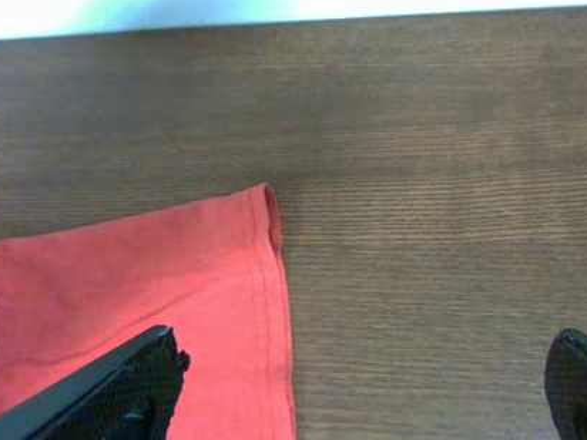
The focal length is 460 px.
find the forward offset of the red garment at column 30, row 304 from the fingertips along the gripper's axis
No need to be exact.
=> The red garment at column 30, row 304: 5 in.
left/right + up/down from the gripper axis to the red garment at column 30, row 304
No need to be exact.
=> Shift 7 in left and 4 in down.
